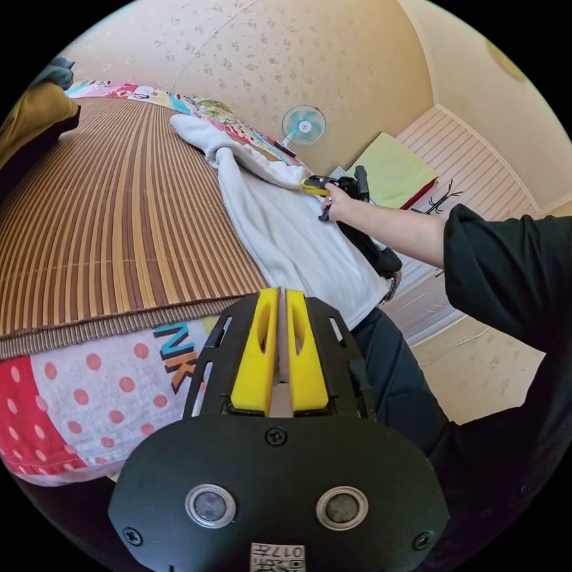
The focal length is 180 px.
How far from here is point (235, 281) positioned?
19.1cm

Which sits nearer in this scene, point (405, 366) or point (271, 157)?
point (405, 366)

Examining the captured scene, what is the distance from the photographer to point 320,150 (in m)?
2.005

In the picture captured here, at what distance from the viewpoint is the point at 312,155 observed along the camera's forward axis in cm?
203.7

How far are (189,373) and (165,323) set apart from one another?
44mm

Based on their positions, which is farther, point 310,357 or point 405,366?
point 405,366

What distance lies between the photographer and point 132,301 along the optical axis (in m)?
0.108

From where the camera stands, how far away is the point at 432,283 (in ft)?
6.276

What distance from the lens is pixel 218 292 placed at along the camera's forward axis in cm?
16.8

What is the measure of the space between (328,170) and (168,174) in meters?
2.758

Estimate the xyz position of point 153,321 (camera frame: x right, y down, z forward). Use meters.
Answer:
(-0.098, 0.026, 0.112)

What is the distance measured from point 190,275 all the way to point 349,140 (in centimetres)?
288.8

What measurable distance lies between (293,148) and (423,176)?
1776 mm

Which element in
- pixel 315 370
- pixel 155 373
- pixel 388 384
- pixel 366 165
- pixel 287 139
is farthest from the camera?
pixel 366 165

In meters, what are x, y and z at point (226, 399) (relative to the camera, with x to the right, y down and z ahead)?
(-0.023, 0.043, 0.059)

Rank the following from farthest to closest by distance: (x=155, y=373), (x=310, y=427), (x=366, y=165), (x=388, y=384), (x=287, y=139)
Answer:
1. (x=366, y=165)
2. (x=287, y=139)
3. (x=388, y=384)
4. (x=155, y=373)
5. (x=310, y=427)

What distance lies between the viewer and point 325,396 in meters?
0.061

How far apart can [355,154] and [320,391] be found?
3.194m

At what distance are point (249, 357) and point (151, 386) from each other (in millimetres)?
91

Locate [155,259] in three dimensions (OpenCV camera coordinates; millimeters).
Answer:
(-120, -26, 143)

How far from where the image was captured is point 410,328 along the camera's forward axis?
2.241 metres

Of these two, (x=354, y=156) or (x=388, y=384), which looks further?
(x=354, y=156)

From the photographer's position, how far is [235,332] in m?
0.087
